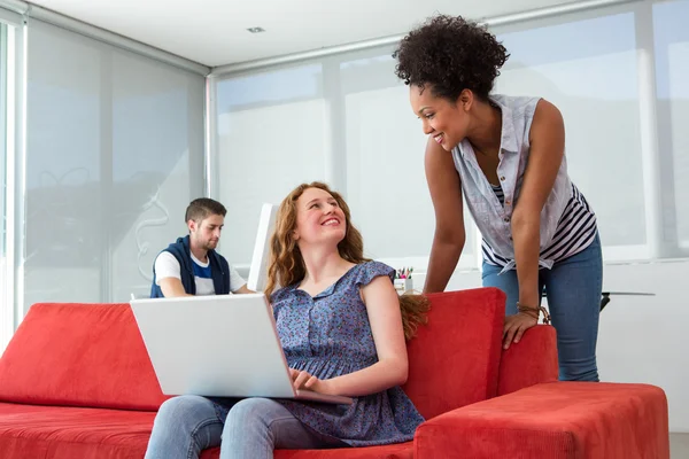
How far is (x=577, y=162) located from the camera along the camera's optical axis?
5.05 meters

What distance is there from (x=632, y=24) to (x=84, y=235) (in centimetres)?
373

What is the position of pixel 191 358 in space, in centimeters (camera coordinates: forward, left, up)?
(184, 35, -29)

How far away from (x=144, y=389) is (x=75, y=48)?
11.6 ft

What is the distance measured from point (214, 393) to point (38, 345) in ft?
3.76

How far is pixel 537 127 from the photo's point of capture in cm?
198

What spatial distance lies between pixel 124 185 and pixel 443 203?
394cm

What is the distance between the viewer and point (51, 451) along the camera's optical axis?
2.03m

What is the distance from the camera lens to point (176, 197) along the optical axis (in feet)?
20.4

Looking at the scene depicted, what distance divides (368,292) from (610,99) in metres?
3.48

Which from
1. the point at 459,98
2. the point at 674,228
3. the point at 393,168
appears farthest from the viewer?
the point at 393,168

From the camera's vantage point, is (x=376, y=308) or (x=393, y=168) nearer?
(x=376, y=308)

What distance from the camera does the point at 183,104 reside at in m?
6.36

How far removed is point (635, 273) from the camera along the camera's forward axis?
475 cm

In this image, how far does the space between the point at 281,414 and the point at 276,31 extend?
4319 mm

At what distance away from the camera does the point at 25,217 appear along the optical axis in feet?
16.1

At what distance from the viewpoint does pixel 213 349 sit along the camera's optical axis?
1.79 metres

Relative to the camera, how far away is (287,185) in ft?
20.3

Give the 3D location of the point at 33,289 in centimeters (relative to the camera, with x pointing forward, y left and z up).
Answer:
(494, 189, -37)

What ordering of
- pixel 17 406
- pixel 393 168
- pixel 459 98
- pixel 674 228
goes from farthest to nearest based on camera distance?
pixel 393 168
pixel 674 228
pixel 17 406
pixel 459 98

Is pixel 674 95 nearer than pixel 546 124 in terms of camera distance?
No

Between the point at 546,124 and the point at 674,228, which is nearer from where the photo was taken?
the point at 546,124

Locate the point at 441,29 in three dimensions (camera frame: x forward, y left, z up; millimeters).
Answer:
(1939, -232, 479)
